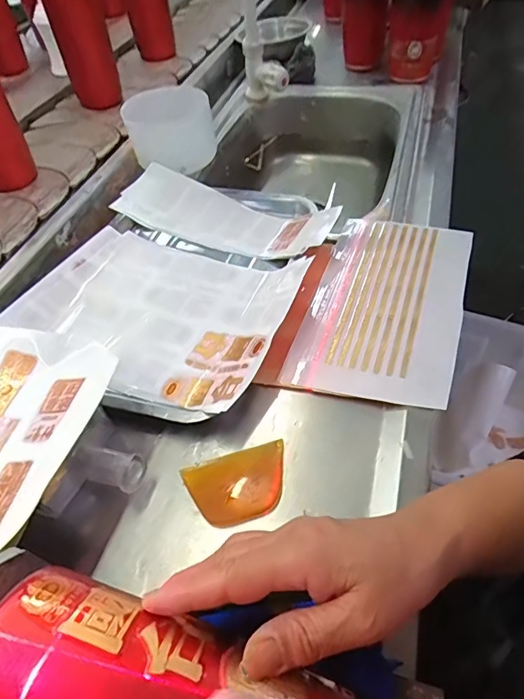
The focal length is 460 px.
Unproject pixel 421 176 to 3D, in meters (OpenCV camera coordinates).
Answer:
(0.240, -0.258, 0.686)

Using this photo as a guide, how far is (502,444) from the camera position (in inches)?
41.38

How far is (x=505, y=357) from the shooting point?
3.377 ft

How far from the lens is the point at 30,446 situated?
0.366 meters

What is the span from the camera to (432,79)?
1.011 metres

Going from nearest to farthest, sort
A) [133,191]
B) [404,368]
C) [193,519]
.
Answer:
[193,519], [404,368], [133,191]

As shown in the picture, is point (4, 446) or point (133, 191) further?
point (133, 191)

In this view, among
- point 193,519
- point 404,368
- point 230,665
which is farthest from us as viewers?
point 404,368

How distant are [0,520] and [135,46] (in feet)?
3.383

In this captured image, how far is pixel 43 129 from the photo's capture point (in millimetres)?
843

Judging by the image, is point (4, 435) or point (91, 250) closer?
point (4, 435)

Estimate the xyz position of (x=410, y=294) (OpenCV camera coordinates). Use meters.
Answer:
(0.168, -0.061, 0.511)

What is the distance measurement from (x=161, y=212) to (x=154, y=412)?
343mm

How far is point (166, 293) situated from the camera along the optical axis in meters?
0.555

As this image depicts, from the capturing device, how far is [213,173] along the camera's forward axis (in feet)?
2.781

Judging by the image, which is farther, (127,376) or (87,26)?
(87,26)

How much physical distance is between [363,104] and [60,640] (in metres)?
1.031

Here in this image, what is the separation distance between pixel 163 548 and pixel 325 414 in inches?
6.72

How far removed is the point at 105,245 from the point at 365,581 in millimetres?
528

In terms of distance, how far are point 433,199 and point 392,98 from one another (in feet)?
1.249

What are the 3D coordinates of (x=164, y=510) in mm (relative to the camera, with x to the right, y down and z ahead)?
(-78, 131, 382)

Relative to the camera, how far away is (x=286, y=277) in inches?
19.90

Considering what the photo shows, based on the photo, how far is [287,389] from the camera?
44.1 cm
